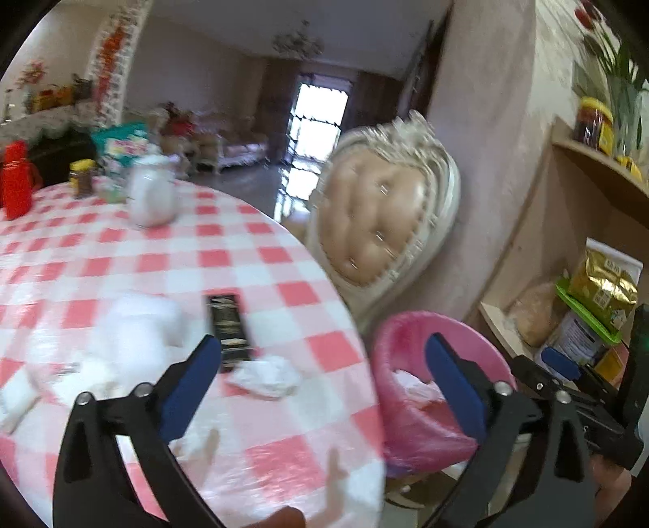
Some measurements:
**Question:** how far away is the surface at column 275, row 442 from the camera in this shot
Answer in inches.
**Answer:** Roughly 7.1 in

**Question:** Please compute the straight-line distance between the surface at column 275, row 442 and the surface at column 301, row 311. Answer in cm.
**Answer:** Roughly 19.2 cm

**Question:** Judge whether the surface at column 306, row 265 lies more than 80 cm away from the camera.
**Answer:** No

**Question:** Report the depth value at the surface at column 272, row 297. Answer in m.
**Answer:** Roughly 0.358 m

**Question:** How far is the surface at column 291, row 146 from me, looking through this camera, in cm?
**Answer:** Roughly 512.0 cm

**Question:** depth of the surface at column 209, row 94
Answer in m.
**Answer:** Roughly 3.367 m

